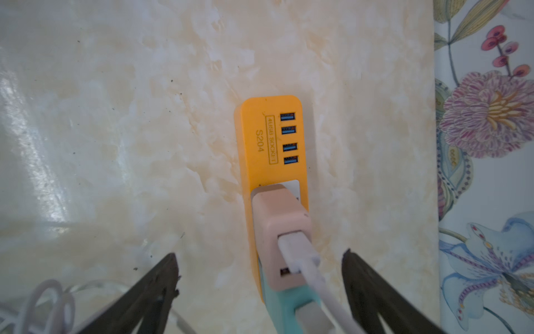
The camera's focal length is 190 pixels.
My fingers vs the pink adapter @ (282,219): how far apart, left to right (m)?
About 0.011 m right.
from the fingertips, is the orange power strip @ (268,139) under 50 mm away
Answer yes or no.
no
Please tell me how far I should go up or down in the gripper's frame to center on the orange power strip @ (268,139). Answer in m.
Move the gripper 0.039 m up.
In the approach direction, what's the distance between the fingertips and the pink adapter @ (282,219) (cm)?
About 1.4 cm along the axis.
